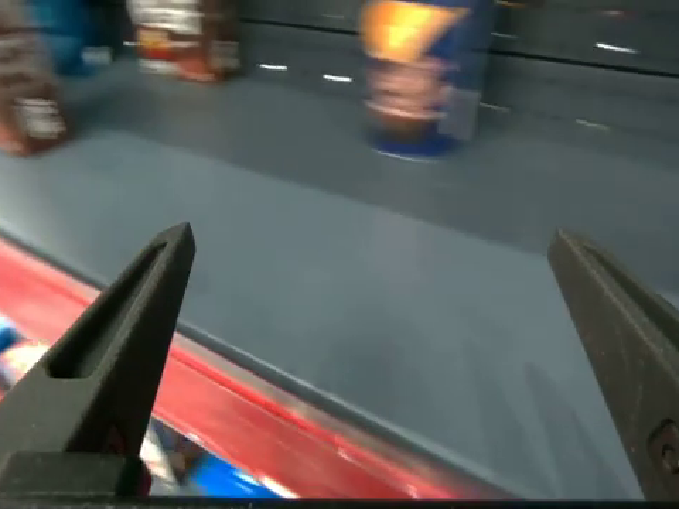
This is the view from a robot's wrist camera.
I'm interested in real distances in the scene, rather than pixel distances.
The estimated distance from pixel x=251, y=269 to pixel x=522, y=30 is 29.1 cm.
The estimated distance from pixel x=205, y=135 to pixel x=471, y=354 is 28.5 cm.
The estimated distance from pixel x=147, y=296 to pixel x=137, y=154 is 31.4 cm.
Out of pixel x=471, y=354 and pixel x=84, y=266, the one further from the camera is pixel x=84, y=266.
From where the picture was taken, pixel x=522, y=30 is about 36.9 cm away.
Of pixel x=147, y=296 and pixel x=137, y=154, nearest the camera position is pixel x=147, y=296.
